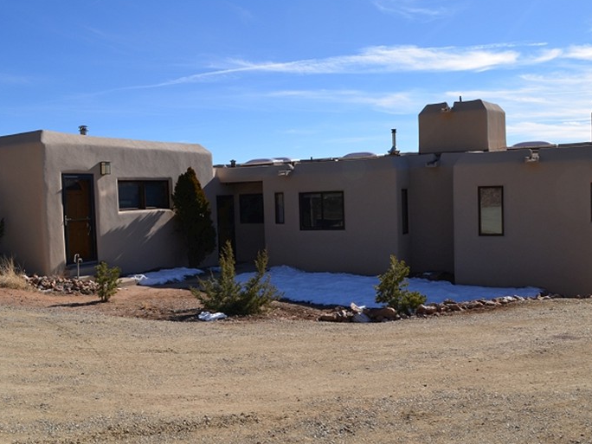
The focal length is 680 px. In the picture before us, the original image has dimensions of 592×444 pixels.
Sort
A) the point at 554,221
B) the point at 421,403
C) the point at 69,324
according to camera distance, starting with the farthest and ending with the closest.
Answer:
the point at 554,221, the point at 69,324, the point at 421,403

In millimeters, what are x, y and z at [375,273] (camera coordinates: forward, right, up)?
(17767, 2061, -1353)

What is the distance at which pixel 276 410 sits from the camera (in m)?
5.82

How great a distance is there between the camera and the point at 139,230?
17979 mm

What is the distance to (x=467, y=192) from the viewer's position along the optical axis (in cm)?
1641

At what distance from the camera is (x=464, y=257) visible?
1645 centimetres

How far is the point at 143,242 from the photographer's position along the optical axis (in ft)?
59.4

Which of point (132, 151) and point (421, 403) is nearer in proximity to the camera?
point (421, 403)

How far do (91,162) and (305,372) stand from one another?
11140mm

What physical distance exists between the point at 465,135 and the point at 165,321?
11.1 meters

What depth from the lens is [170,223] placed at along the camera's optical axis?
748 inches

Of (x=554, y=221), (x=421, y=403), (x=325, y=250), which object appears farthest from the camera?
(x=325, y=250)

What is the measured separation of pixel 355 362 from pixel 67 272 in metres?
10.1

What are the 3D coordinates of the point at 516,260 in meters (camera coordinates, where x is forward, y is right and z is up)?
(15.88, 5.10, -0.88)

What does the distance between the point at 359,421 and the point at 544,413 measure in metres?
1.48

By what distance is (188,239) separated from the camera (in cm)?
1901

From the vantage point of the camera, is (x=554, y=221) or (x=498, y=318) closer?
(x=498, y=318)

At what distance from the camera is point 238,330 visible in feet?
33.3

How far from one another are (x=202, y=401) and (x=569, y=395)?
10.6 ft

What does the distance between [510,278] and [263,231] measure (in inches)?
329

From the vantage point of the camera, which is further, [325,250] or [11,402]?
[325,250]

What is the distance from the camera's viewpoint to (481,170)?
1624cm

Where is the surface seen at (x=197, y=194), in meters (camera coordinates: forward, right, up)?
(18.88, -2.72, 0.77)
